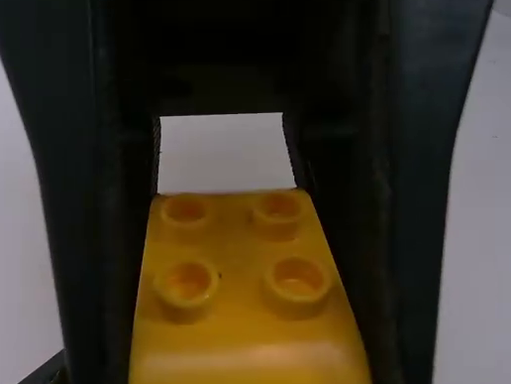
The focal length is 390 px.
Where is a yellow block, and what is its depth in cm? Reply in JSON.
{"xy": [249, 353], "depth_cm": 5.2}
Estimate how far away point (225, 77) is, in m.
0.10
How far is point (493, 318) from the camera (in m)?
0.12
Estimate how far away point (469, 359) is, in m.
0.11
